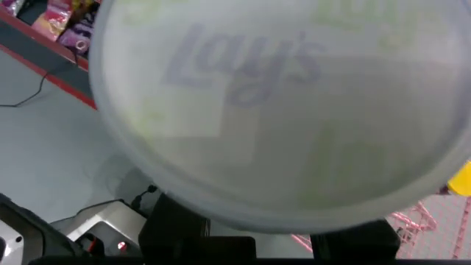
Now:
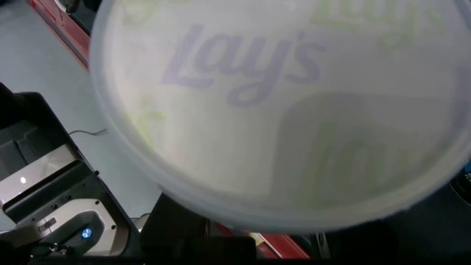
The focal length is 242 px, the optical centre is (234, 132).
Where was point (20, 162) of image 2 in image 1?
out of view
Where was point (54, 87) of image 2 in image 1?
out of view
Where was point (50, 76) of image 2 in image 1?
out of view
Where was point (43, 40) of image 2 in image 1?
out of view
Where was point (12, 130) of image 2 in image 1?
out of view
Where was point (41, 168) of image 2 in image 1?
out of view
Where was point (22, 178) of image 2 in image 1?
out of view
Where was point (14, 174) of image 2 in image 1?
out of view
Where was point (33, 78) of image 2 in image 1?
out of view
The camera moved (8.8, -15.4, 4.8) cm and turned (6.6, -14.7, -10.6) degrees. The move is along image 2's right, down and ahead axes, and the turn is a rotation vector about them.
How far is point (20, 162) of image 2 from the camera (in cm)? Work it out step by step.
Match in image 1: out of view, so can't triangulate
Estimated depth ≈ 46.5 cm
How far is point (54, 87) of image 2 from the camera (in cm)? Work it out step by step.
Match in image 1: out of view, so can't triangulate
Estimated depth ≈ 158.9 cm
